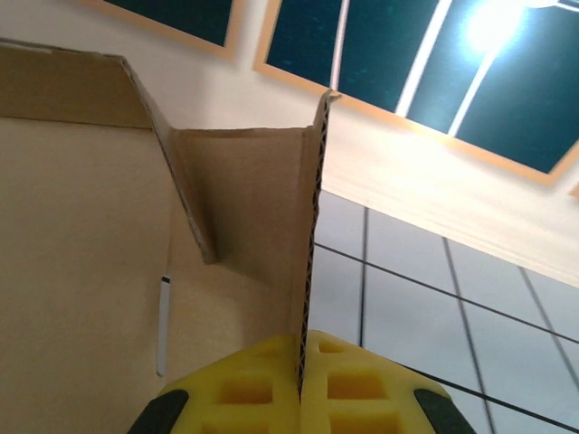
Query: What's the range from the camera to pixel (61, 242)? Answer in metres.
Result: Looks like 0.138 metres.
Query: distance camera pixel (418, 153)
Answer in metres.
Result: 0.374 metres.
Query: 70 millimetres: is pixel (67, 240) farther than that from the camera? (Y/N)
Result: Y
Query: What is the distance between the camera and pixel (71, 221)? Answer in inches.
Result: 5.5 inches.
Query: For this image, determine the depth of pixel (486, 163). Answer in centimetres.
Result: Approximately 36.6 centimetres.
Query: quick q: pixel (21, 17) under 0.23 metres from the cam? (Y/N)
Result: N
